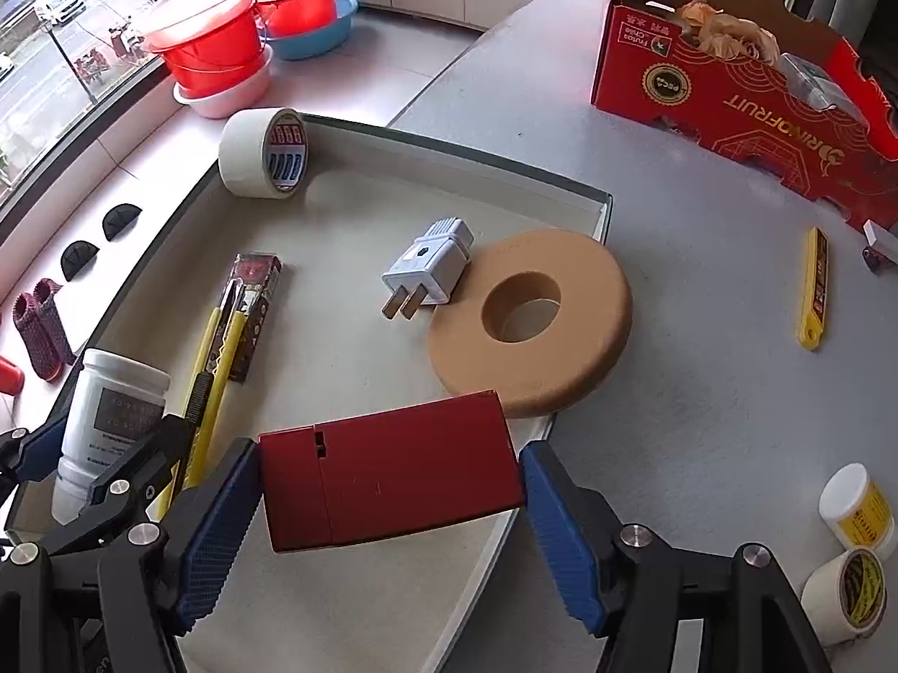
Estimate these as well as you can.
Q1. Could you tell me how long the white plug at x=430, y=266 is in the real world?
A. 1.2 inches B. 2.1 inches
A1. B.

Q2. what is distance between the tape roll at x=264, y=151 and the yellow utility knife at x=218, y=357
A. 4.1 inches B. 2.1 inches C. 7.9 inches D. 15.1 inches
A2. A.

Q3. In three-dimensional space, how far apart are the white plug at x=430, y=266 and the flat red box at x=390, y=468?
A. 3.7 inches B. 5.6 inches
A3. A.

